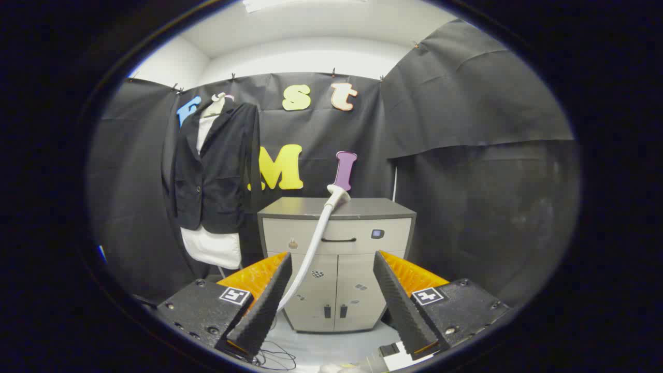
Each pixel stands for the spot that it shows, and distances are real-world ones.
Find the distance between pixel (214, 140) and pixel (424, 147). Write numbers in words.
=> Nine hundred fourteen millimetres
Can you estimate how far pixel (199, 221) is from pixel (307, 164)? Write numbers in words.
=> Seven hundred thirty millimetres
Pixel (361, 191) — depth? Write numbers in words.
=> One thousand eighty-one millimetres
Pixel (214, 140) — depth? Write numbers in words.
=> Five hundred thirteen millimetres
